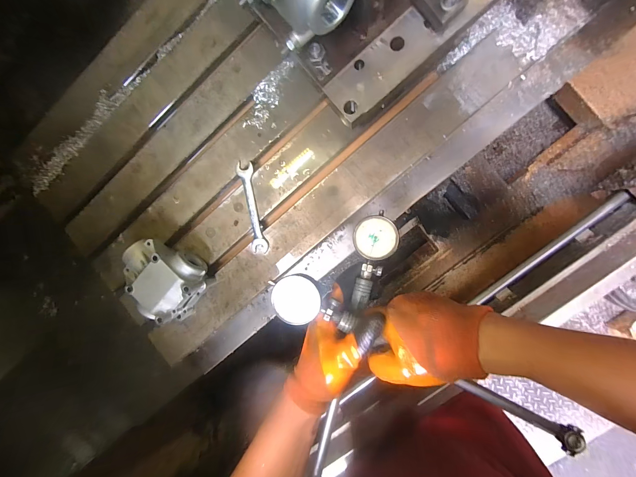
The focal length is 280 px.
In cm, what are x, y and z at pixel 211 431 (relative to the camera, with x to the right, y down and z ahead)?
(-44.6, 81.0, 115.8)

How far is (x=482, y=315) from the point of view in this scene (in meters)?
0.254

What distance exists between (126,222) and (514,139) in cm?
140.3

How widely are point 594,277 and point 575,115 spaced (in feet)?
2.518

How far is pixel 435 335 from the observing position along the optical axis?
25.6 centimetres

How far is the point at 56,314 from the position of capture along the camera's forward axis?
27.43 inches

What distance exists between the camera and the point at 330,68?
1.229 feet

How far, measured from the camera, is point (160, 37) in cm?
54.9

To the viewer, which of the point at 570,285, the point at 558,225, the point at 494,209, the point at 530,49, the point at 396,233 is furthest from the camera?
the point at 494,209

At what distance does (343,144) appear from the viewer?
51.3 cm

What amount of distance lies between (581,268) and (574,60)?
1.328ft

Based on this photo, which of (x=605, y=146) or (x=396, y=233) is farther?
(x=605, y=146)

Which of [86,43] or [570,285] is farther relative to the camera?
[86,43]

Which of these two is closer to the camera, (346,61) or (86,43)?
(346,61)

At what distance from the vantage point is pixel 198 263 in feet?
1.754

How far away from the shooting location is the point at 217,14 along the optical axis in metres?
0.533

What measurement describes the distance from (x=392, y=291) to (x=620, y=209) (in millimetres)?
634

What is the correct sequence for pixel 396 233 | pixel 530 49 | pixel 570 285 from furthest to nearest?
pixel 570 285 → pixel 530 49 → pixel 396 233

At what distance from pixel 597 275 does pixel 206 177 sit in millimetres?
794

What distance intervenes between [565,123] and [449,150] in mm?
873

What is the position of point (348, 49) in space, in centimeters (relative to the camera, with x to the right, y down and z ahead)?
(4.0, -25.2, 36.6)

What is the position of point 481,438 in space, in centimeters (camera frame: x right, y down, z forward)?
(30.0, 36.6, 50.4)

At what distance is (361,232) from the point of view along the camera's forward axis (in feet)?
1.130
